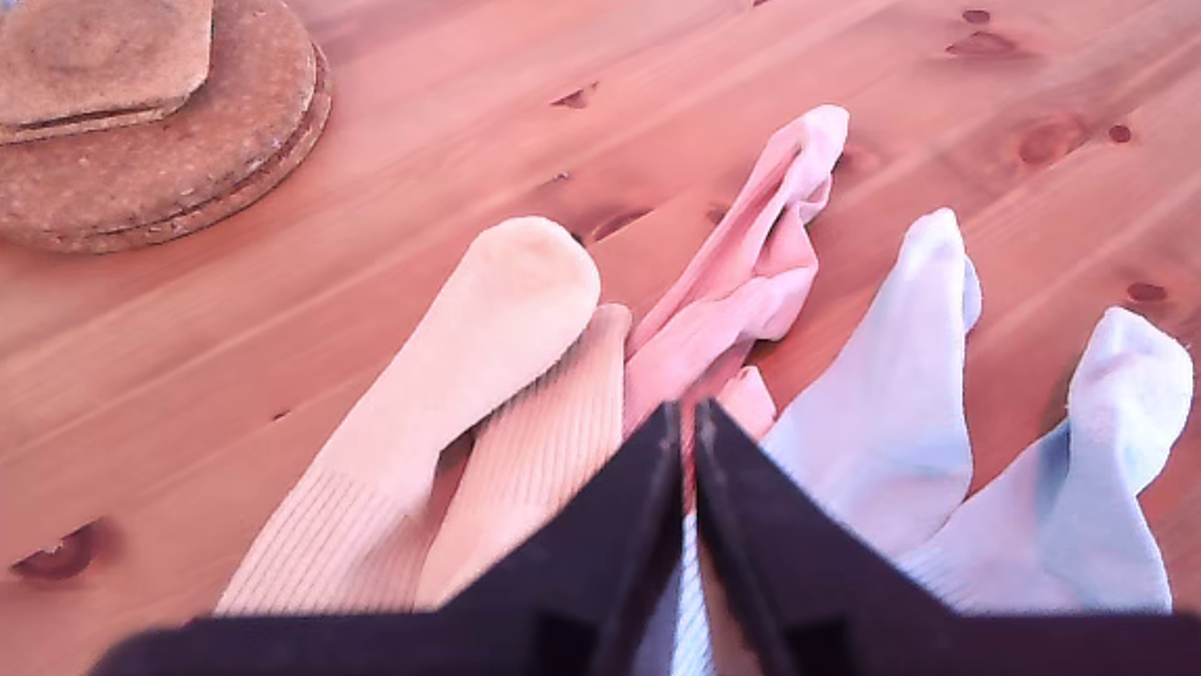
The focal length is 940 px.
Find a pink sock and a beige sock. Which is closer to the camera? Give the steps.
Pink sock: pixel (741, 291), depth: about 37.9 cm
Beige sock: pixel (551, 438), depth: about 33.7 cm
Compare the depths: 33.7 < 37.9
Closer to the camera: beige sock
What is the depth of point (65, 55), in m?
0.45
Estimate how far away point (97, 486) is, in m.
0.36
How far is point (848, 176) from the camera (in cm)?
46.2
